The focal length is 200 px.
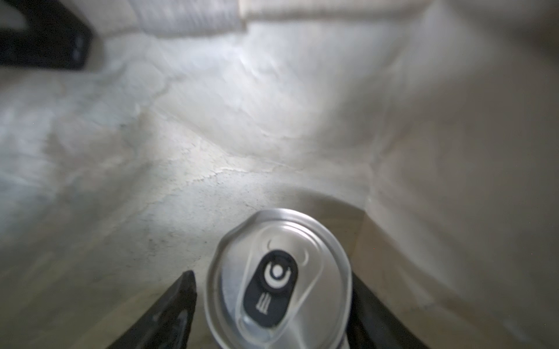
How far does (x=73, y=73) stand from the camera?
7.1 centimetres

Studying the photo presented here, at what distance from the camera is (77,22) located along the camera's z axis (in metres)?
0.064

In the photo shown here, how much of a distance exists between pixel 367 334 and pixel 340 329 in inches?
0.40

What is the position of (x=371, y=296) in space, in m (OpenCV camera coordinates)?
(0.035, 0.041, 0.067)

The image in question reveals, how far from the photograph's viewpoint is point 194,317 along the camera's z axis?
0.135 m

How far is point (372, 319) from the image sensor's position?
0.060m

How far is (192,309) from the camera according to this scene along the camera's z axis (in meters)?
0.089

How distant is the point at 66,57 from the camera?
6.2 centimetres

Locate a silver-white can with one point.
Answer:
(278,278)

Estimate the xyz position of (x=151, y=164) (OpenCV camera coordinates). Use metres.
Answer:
(-0.067, -0.003, 0.112)

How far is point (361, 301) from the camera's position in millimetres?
66

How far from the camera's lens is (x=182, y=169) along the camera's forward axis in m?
0.120
